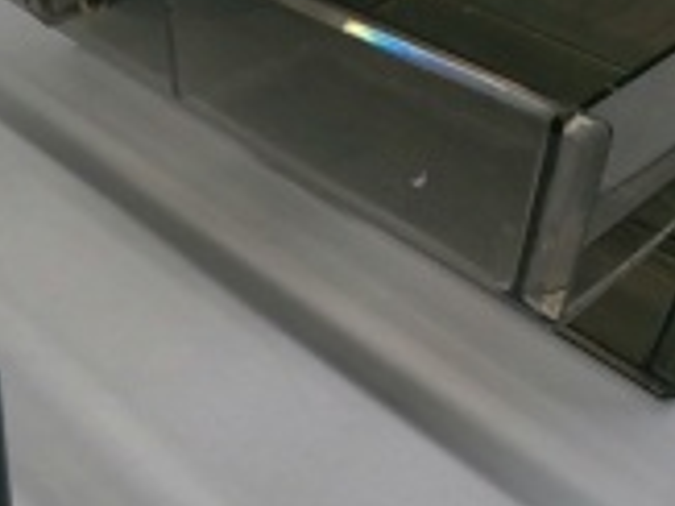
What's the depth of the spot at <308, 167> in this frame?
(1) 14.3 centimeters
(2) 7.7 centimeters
1
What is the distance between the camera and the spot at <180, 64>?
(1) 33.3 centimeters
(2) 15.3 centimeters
2
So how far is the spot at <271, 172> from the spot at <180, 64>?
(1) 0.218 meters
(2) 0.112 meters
2
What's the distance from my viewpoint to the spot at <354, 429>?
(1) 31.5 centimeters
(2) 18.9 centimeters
2
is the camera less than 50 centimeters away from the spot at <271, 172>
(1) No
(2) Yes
2
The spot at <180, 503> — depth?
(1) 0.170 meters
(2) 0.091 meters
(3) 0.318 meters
1
